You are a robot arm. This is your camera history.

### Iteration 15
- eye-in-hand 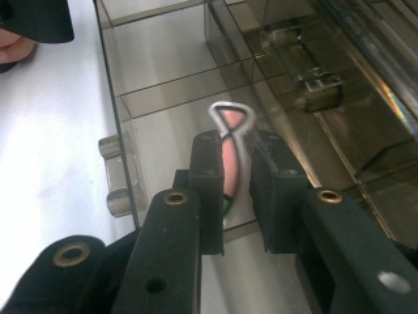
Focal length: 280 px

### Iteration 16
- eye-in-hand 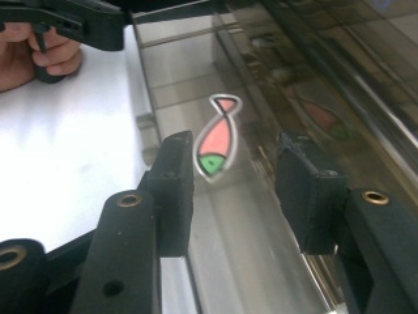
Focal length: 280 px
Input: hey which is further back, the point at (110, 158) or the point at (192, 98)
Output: That would be the point at (192, 98).
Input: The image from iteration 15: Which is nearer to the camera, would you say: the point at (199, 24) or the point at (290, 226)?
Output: The point at (290, 226) is in front.
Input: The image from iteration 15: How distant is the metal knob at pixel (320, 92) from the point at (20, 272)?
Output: Around 6.3 inches.
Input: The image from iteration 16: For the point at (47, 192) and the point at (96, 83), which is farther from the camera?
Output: the point at (96, 83)
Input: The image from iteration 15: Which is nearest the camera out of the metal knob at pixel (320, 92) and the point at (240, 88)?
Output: the metal knob at pixel (320, 92)
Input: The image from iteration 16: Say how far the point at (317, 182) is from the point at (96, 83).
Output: My estimate is 9.4 inches.
